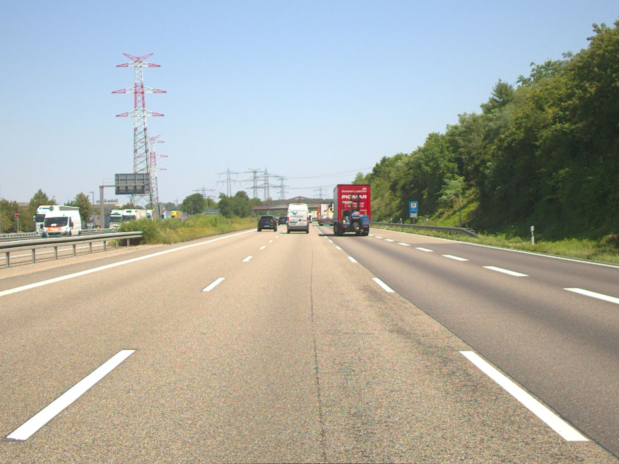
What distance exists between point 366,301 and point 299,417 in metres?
14.3

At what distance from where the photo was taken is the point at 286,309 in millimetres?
22009

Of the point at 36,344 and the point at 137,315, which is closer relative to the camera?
the point at 36,344

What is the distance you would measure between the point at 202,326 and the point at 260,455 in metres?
10.1

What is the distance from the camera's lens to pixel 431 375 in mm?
13005

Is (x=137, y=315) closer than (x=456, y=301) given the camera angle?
Yes

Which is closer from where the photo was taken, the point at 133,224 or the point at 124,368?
the point at 124,368

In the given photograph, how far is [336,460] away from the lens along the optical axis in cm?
846

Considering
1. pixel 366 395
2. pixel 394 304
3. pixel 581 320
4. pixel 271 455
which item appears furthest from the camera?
pixel 394 304

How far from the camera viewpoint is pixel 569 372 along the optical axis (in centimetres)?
1340

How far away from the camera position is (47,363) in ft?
46.0

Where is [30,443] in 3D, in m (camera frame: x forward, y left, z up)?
(9.07, 1.91, -1.44)

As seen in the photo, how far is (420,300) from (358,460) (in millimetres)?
16287

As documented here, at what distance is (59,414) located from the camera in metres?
10.3

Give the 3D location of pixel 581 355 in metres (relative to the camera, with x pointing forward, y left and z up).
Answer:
(14.91, -3.06, -1.38)

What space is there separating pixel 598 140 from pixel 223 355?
57.9 meters

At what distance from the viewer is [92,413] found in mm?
10495

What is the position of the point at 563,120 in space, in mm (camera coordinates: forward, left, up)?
(74378, -14240, 6238)

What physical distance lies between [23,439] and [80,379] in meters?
3.45

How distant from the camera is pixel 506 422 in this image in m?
10.1

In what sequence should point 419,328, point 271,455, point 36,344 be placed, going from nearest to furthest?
point 271,455 < point 36,344 < point 419,328

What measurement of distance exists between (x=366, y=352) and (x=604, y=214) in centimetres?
5057

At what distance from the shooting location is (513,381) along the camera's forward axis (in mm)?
12589
